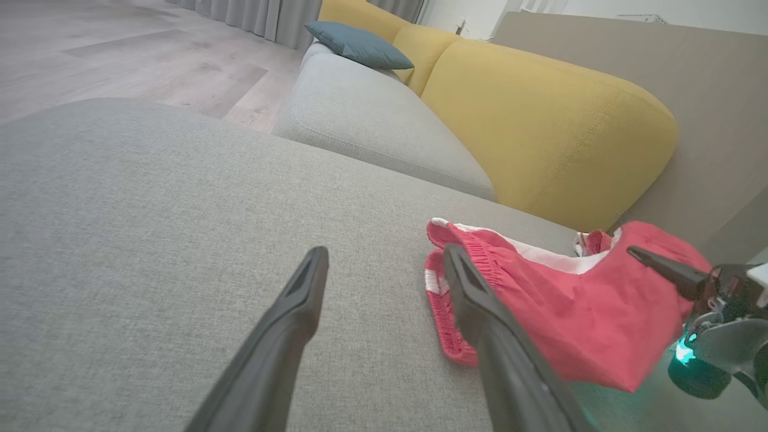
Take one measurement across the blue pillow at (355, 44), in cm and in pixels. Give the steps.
Physical size ~ 66.3 cm
Edge pixels: (305, 24), (413, 67)
Size in the image = sqrt((413 - 305)**2 + (67 - 24)**2) = 116 px
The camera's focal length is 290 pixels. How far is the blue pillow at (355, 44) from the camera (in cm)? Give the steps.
Distance from the camera = focal length * physical size / size in the image = 290 * 66.3 / 116 = 165.8 cm
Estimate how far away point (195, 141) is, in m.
0.321
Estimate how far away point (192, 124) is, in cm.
35.6
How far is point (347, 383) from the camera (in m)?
0.177
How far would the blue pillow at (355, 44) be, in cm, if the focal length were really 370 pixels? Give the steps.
Distance from the camera = focal length * physical size / size in the image = 370 * 66.3 / 116 = 211.5 cm
